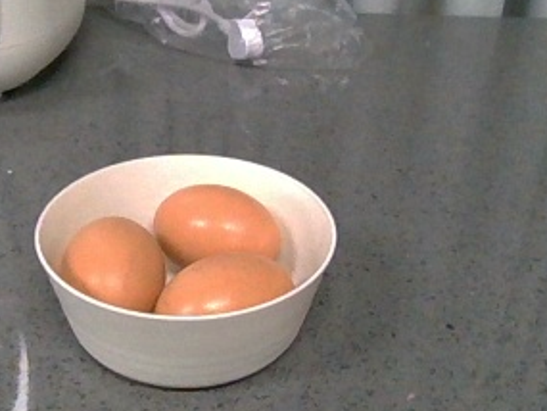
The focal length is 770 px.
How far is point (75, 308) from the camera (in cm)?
27.8
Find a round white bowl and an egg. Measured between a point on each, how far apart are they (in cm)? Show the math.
Round white bowl: at (164, 350), depth ≈ 27.0 cm
Egg: at (112, 258), depth ≈ 29.3 cm
Offset across the image ≈ 3.7 cm
Depth offset = 29.3 - 27.0 = 2.3 cm
Total distance = sqrt(offset across the image^2 + depth offset^2) = sqrt(3.7^2 + 2.3^2) = 4.4 cm
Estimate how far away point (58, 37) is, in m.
0.54
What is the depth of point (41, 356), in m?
0.31
